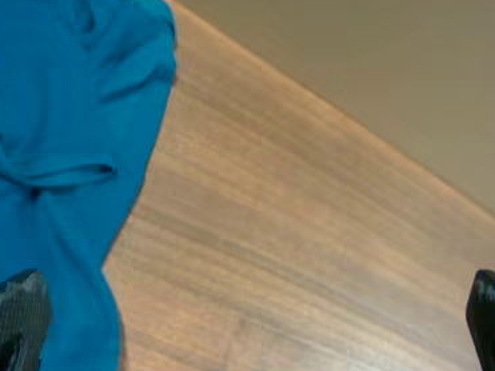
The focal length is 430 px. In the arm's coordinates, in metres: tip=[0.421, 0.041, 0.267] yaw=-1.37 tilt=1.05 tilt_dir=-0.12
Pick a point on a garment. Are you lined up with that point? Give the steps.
Garment: at (4, 39)
Where the gripper would land, going straight down: (75, 347)
Gap right in the picture ≈ -0.104 m
Gap up in the picture ≈ 0.225 m
Picture right, in the arm's axes = (cos(yaw), sin(yaw)) = (cos(-1.37), sin(-1.37)) = (0.199, -0.980)
Picture up, in the arm's axes = (-sin(yaw), cos(yaw)) = (0.980, 0.199)
Move = gap right × picture right + gap up × picture up = -0.104 × (0.199, -0.980) + 0.225 × (0.980, 0.199) = (0.200, 0.147) m
Target = tip + move = (0.421, 0.041) + (0.200, 0.147) = (0.621, 0.188) m
Distance to move = √(0.200² + 0.147²) = 0.248 m
Lined up (within 0.02 m)? 0.248 ≥ 0.02, so no
